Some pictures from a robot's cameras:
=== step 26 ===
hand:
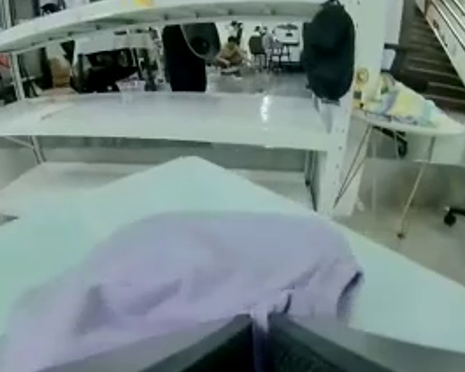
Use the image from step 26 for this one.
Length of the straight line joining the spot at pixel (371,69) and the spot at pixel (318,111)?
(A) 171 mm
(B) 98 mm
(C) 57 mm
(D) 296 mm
D
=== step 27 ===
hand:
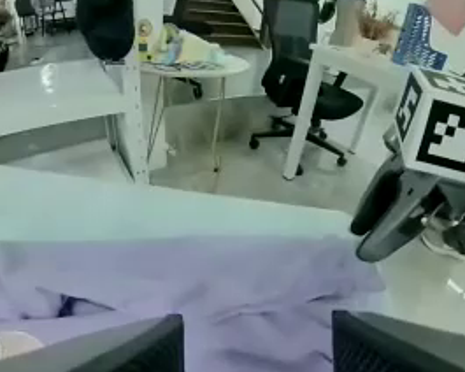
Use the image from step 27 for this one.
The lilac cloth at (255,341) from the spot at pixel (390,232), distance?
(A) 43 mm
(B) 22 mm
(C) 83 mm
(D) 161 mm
D
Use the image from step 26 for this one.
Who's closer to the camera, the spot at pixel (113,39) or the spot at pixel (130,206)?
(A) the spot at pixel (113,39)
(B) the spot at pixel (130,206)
B
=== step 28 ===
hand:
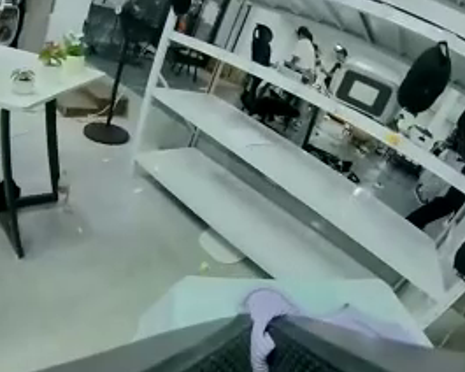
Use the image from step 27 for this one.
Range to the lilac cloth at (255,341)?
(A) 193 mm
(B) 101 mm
A
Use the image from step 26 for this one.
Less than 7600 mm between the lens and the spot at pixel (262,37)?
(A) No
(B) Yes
B
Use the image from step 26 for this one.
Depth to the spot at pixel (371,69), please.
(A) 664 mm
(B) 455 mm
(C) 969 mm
C
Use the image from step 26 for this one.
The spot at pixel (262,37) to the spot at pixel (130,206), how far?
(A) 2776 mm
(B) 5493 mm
B
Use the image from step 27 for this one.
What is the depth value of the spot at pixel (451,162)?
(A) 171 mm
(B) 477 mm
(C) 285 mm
A
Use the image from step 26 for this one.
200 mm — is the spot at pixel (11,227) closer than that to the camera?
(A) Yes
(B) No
B
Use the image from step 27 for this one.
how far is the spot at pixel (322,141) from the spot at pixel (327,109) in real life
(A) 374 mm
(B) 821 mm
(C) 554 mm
A
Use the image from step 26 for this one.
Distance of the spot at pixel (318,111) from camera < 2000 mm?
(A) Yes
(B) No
A
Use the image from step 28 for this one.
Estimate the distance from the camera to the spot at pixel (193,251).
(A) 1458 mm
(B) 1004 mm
A
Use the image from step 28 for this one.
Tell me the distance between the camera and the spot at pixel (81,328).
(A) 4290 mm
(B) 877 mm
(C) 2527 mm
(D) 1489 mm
B
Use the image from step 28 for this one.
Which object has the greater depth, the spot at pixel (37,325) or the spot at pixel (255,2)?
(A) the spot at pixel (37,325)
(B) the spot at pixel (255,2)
B
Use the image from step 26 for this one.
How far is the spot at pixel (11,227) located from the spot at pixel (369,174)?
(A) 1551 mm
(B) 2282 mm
A
